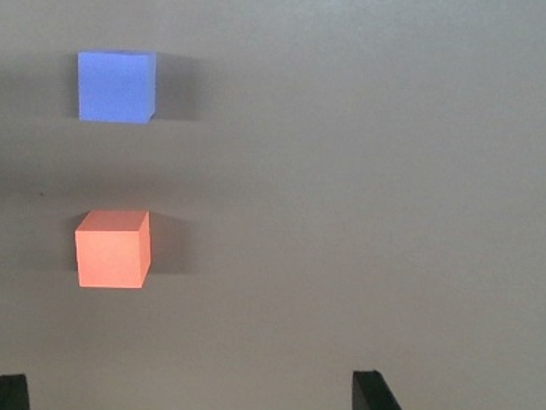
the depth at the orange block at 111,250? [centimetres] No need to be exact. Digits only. 52
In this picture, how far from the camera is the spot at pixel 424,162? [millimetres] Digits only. 568
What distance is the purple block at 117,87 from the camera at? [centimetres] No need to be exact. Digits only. 46
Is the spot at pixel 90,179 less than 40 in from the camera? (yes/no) Yes
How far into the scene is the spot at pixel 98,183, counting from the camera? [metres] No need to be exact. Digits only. 0.56
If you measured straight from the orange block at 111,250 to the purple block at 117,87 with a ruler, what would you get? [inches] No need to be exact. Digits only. 6
